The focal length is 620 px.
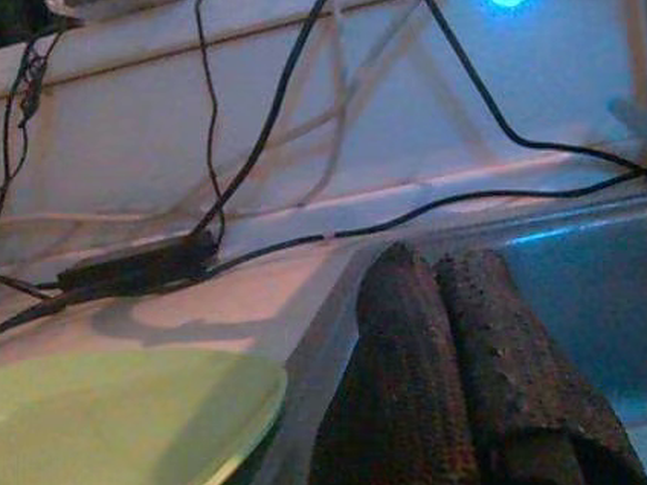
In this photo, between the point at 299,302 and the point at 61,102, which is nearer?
the point at 299,302

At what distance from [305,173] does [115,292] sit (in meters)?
0.20

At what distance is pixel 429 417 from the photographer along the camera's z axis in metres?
0.06

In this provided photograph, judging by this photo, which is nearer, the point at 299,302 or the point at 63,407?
the point at 63,407

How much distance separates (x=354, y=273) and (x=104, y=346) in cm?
17.5

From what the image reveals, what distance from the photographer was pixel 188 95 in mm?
557

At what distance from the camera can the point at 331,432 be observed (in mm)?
65

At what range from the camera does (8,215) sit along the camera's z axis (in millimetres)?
637

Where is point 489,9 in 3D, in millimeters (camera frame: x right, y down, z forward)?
(134, -188, 485)

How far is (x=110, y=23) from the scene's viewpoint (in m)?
0.55

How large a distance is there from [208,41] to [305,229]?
0.18 metres

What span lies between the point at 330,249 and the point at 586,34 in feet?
0.90

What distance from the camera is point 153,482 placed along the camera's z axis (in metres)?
0.23

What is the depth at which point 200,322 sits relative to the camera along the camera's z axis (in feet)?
1.41

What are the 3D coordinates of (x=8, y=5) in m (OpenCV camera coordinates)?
(-0.310, -0.235, 0.640)

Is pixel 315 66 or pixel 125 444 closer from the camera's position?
pixel 125 444

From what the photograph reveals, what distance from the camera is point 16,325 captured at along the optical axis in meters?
0.50

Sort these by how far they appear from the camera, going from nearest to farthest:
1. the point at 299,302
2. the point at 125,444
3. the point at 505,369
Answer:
the point at 505,369, the point at 125,444, the point at 299,302

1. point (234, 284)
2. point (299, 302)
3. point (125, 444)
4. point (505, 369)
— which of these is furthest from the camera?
point (234, 284)

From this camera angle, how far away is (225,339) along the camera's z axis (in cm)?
38.3

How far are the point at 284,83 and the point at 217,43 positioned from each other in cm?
10.5

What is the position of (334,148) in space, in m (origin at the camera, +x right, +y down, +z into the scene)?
(0.011, -0.085, 0.558)
